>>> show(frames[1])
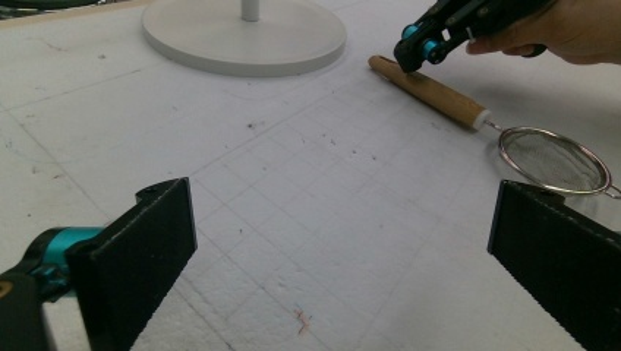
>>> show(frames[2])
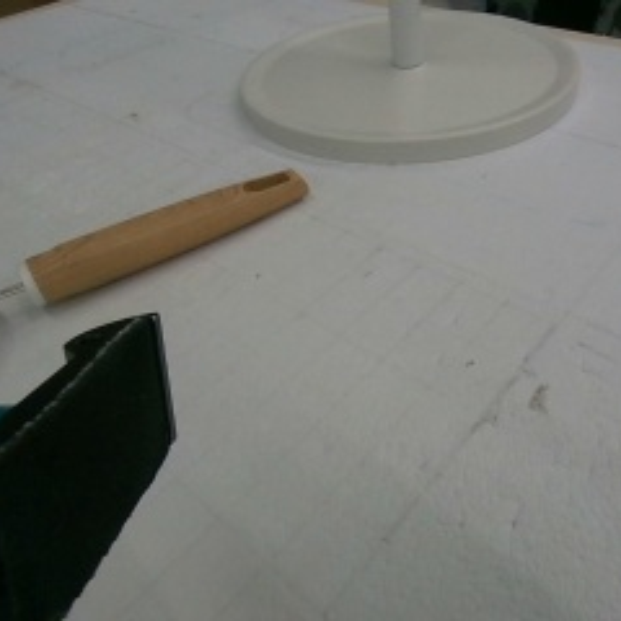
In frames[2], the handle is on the left.
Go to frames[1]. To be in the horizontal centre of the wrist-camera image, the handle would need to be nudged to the left.
